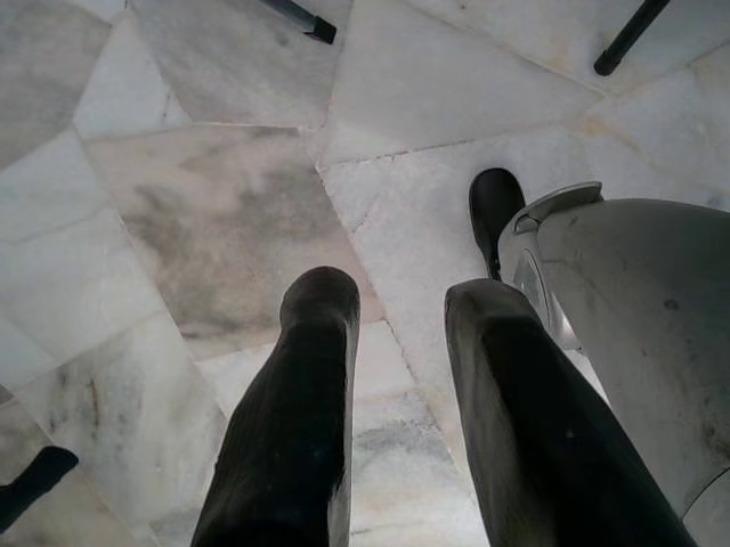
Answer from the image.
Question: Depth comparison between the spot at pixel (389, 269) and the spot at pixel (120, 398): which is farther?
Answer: the spot at pixel (120, 398)

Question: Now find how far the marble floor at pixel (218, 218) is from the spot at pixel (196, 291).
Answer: 0.116 m

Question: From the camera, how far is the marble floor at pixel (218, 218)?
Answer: 0.663 m

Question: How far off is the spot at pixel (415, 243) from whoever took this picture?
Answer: 0.627 m

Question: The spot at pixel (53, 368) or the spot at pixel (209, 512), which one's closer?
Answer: the spot at pixel (209, 512)

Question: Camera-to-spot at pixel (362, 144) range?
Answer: 0.613 m

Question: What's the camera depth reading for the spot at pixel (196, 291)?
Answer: 0.691 m

